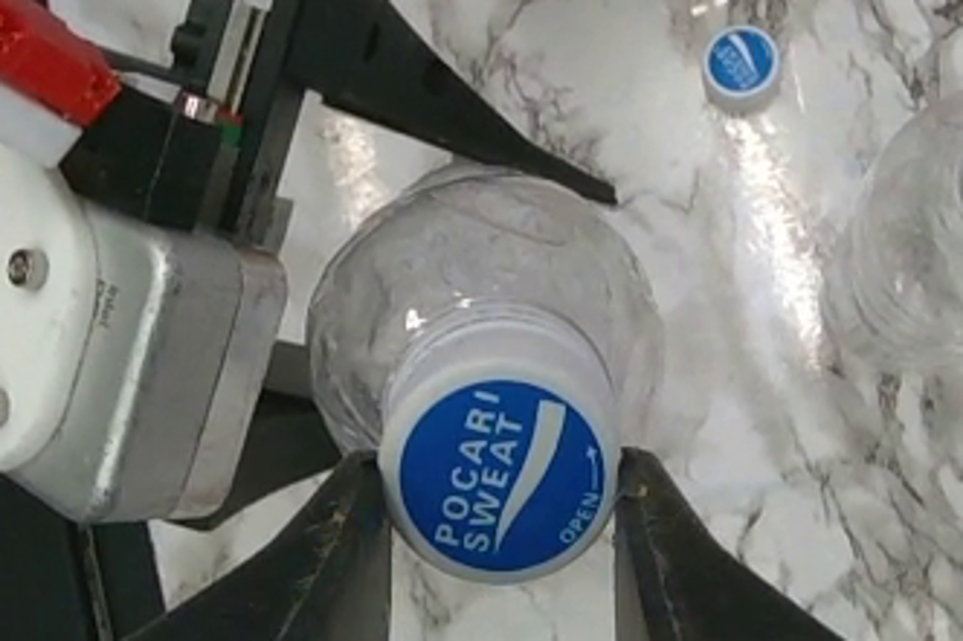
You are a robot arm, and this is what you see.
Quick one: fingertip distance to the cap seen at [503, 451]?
About 0.021 m
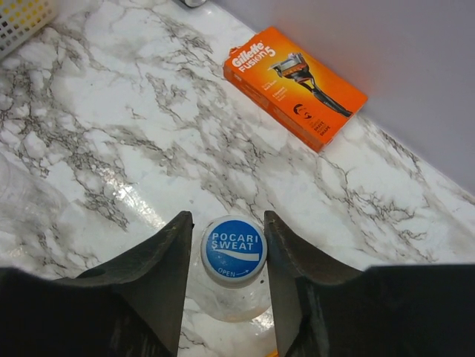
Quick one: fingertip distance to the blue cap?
About 0.021 m
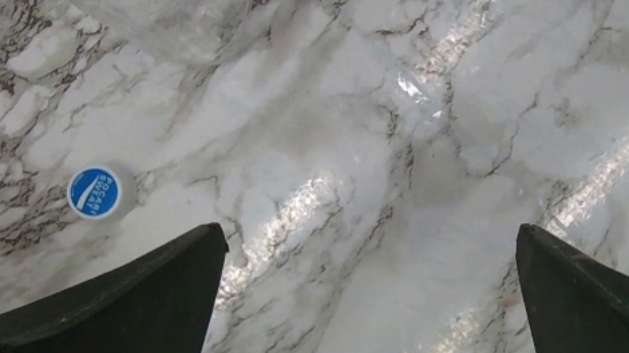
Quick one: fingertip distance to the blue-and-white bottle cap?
About 0.183 m
